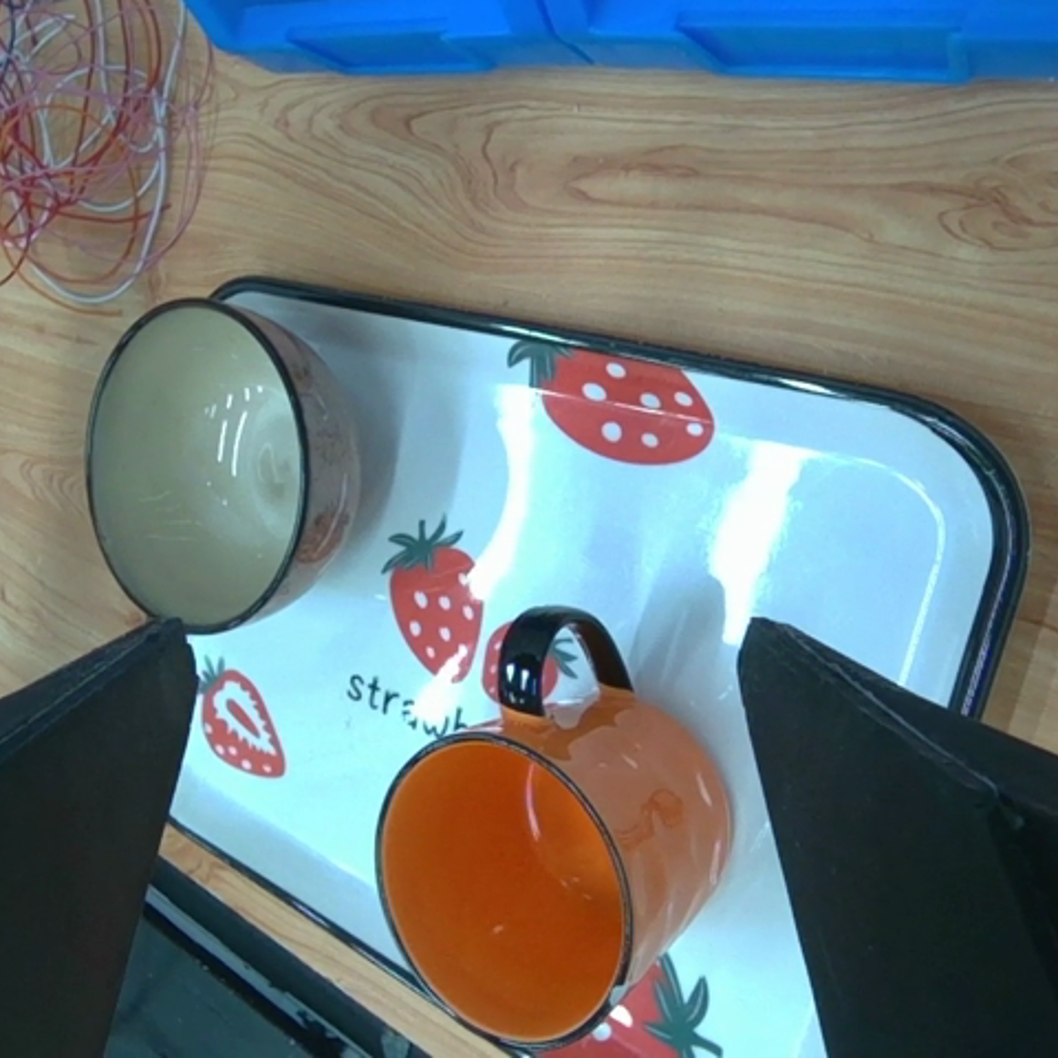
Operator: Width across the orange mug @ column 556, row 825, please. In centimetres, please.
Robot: Approx. 8.6 cm
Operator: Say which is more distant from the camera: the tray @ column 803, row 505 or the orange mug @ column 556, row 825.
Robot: The orange mug
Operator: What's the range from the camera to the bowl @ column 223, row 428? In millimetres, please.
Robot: Approx. 415 mm
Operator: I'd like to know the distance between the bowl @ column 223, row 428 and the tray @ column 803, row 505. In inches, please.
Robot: Approx. 9.7 in
